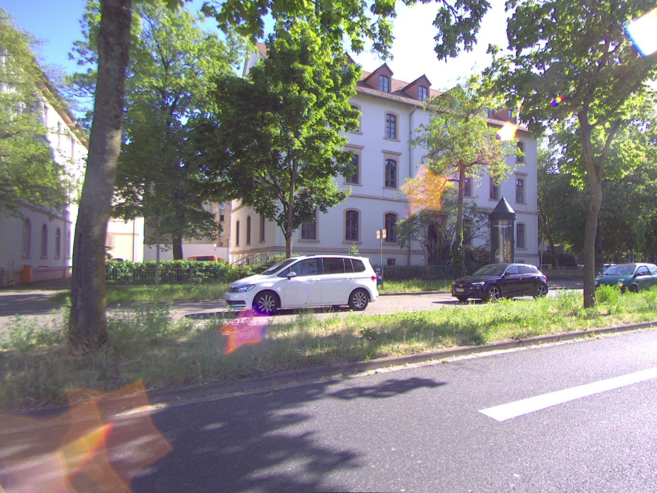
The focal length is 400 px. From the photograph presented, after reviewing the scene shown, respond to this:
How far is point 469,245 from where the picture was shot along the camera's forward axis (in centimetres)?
3080

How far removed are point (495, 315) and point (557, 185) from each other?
103 ft

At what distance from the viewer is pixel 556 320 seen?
7841 millimetres

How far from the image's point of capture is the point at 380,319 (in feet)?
26.0

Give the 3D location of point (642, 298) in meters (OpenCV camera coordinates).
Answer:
(9.34, 1.50, 11.45)

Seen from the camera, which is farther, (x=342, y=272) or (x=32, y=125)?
(x=32, y=125)

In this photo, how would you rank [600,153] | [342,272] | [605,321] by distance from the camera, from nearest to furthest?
[605,321] → [600,153] → [342,272]

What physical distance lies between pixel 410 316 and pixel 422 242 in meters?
25.4

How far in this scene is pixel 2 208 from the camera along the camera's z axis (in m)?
22.6

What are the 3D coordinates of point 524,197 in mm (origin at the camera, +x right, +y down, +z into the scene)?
(19136, -4569, 38347)

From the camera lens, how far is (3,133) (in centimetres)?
1872

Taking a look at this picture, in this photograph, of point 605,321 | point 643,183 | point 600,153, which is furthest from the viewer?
point 643,183

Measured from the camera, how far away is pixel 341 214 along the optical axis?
29934 mm

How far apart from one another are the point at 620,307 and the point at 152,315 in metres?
10.5

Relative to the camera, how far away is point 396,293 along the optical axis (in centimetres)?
1856

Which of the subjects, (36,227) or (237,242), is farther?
(237,242)

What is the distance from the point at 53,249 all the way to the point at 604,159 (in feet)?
117

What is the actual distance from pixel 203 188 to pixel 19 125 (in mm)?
7946

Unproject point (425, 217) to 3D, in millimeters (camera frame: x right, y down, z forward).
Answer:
(7516, -2138, 30893)

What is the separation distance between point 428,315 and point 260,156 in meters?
13.3

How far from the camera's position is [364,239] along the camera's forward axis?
3069 cm

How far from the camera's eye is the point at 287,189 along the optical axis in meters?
18.7

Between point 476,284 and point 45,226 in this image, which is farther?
point 45,226
